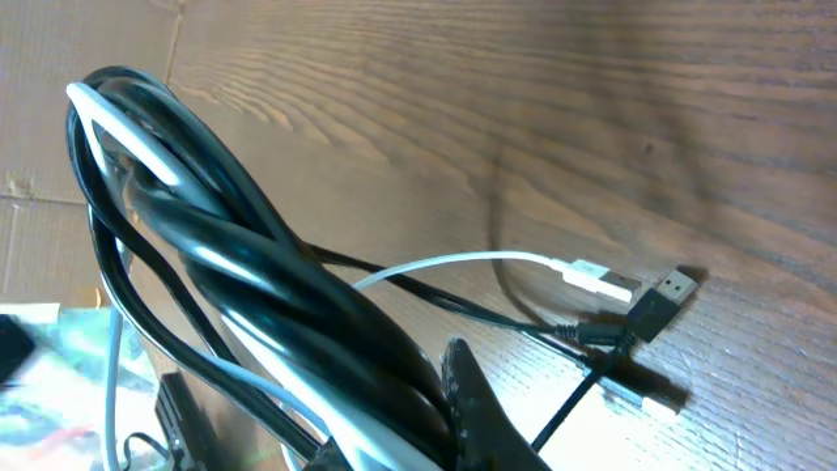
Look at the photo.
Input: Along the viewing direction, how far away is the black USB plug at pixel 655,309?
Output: 191 millimetres.
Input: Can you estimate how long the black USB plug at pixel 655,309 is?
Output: 36 millimetres.
